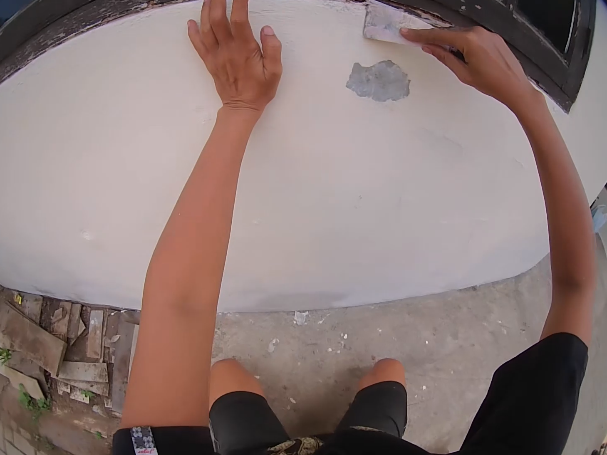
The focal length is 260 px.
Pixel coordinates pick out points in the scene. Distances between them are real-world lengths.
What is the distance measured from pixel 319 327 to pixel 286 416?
1.096 ft

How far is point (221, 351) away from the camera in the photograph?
762 millimetres

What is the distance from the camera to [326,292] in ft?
2.436

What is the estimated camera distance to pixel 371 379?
603mm

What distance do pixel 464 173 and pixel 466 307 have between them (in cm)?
77.5

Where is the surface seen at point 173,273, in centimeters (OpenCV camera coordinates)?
(-10.7, 3.8, 19.1)

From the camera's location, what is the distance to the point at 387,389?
1.813 ft

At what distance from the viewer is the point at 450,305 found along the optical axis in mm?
938

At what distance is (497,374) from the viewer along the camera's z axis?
0.202 metres

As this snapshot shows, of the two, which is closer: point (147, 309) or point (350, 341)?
point (147, 309)

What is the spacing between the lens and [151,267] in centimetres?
19.7

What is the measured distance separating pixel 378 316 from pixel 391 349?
140 mm

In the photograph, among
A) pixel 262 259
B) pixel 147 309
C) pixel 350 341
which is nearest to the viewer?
pixel 147 309

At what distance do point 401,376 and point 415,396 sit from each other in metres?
0.262

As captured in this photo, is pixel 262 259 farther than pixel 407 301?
No

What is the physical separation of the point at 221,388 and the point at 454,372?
842 millimetres

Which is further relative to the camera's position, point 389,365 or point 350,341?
point 350,341

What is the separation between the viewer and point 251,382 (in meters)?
0.569

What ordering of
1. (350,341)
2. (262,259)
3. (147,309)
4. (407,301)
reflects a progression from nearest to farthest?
(147,309), (262,259), (350,341), (407,301)

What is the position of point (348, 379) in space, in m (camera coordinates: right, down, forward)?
(0.157, 0.504, 0.734)

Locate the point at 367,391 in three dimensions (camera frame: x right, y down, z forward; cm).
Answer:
(17.9, 43.9, 56.9)

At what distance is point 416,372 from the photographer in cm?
76.0

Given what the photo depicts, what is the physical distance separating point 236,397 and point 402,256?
1.888 ft
